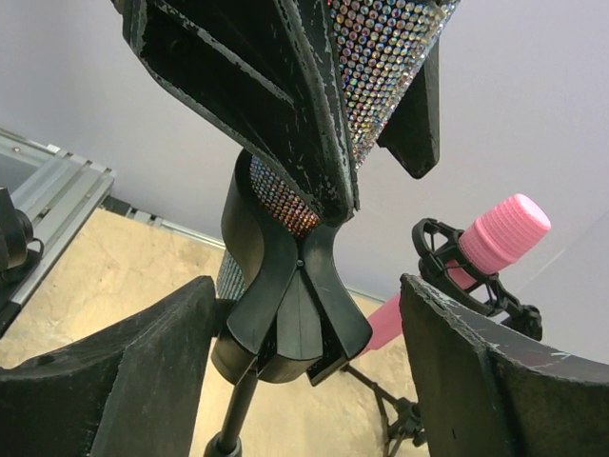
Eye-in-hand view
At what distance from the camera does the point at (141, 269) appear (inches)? approx. 21.0 inches
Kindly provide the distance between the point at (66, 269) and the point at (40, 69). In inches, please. approx. 11.1 inches
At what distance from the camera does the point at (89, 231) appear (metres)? approx. 0.545 metres
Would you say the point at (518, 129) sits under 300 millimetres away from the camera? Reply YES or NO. NO
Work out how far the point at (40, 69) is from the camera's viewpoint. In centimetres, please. approx. 55.7 centimetres
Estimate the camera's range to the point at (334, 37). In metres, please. approx. 0.103 metres
